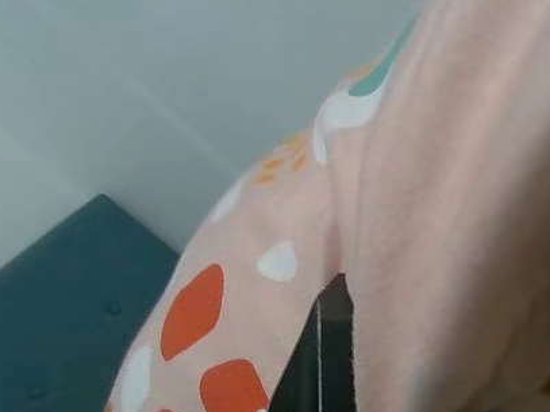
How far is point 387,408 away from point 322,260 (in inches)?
2.28

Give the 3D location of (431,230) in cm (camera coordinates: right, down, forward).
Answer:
(1.8, 0.3, 6.1)

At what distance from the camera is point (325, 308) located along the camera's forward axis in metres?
0.08

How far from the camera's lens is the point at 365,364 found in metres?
0.07

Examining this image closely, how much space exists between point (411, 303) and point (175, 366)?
0.10 metres

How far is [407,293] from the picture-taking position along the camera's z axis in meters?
0.06

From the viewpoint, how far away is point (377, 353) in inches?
2.58

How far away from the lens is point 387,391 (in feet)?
0.21

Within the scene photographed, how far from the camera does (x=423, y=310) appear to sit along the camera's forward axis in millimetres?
61

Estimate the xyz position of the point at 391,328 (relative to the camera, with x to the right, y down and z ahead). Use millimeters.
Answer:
(14, 15, 65)

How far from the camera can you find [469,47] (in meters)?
0.06

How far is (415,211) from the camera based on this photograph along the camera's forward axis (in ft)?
0.21

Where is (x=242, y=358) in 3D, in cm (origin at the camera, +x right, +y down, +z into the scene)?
(-0.7, 3.6, 12.9)

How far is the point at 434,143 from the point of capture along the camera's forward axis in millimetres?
62

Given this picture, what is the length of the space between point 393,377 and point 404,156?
0.03m
